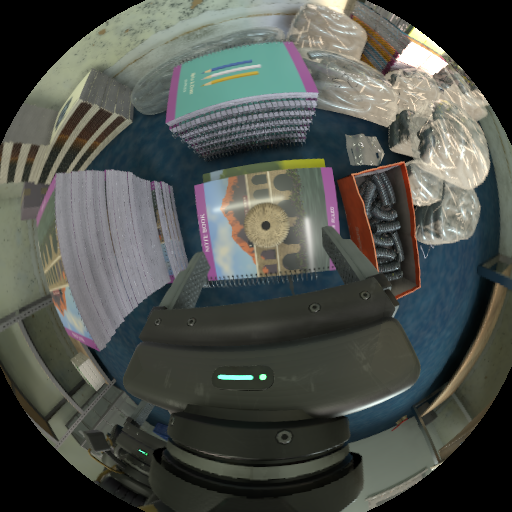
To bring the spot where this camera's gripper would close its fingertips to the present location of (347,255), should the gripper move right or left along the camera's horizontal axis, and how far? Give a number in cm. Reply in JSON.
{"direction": "right", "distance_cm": 5.3}

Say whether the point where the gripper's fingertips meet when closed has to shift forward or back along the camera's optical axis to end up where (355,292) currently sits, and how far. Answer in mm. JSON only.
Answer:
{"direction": "back", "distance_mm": 96}

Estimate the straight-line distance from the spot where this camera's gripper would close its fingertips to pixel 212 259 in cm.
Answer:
21.9

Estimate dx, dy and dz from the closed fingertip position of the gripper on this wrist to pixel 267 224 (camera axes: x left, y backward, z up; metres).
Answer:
(-0.011, -0.097, 0.040)

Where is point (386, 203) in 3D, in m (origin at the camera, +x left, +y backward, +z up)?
(-0.340, -0.330, 0.137)

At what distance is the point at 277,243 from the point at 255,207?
0.065m

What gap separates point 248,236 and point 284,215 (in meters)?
0.064

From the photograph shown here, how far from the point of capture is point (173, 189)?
1.459 feet

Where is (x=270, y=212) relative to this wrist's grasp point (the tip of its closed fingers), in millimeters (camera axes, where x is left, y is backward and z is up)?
(-16, -92, 58)

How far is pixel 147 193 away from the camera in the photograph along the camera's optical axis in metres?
0.356

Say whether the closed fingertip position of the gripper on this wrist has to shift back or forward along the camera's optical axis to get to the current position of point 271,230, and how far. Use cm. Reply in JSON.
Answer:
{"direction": "forward", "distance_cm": 9.8}

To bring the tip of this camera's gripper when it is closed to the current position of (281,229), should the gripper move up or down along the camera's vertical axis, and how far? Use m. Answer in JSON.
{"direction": "up", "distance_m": 0.033}

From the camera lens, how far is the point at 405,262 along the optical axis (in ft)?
1.210

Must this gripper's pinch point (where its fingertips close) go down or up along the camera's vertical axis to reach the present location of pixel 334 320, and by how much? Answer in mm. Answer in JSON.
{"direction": "down", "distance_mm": 29}

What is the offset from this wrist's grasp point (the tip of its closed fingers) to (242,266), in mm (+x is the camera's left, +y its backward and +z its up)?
(33, -190, -28)

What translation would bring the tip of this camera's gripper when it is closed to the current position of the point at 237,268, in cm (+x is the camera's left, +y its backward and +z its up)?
(4.4, -19.3, -3.3)

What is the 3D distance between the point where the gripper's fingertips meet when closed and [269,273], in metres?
0.193

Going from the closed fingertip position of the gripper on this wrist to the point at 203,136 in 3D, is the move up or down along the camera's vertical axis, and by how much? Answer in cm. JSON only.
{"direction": "up", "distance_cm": 23.9}

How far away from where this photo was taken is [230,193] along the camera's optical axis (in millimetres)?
314
